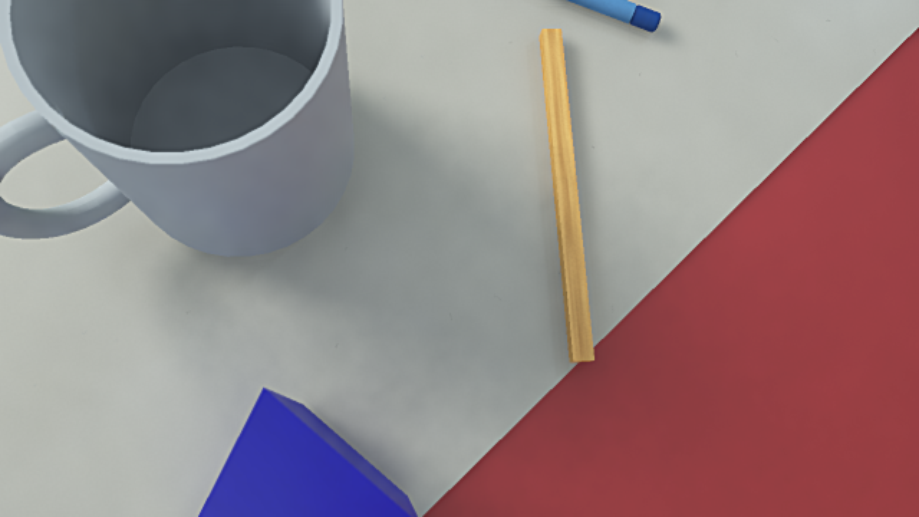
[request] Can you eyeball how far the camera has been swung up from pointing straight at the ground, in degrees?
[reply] 14
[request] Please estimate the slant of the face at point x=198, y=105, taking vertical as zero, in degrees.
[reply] 90
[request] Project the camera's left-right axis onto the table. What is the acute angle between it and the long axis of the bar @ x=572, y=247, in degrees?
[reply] 86
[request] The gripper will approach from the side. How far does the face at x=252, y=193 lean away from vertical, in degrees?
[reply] 0
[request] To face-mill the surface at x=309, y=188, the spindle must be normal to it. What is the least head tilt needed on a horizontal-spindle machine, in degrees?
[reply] 0
